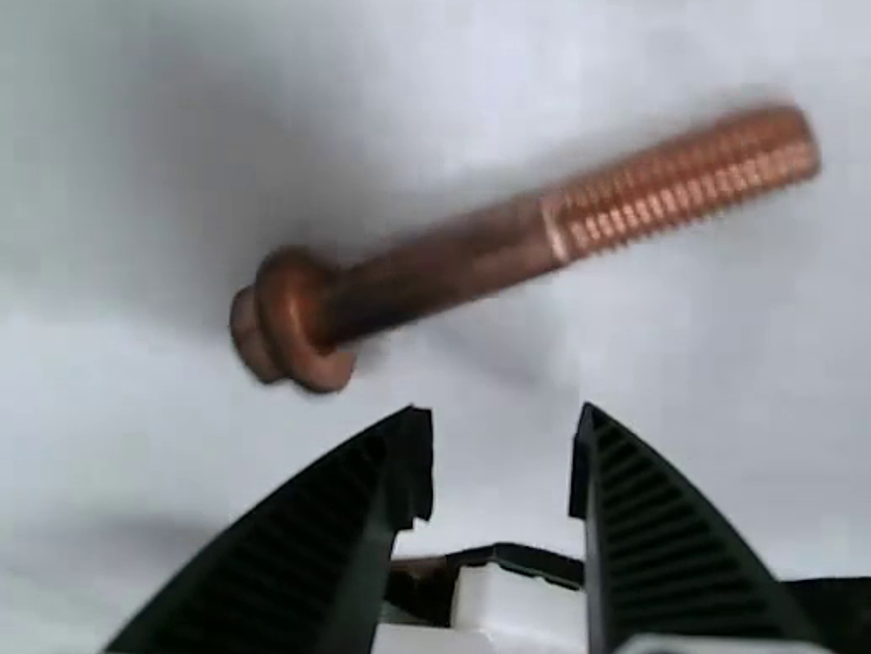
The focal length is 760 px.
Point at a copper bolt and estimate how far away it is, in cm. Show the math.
Pixel: (523, 250)
Edges: (238, 351), (787, 105)
Size in pixels = sqrt((787 - 238)^2 + (351 - 105)^2) = 602 px
Physical size ≈ 9.4 cm
Depth = focal length * physical size / size in pixels = 760 * 9.4 / 602 = 11.9 cm
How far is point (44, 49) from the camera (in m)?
0.099
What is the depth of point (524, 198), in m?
0.114
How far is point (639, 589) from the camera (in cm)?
9.0
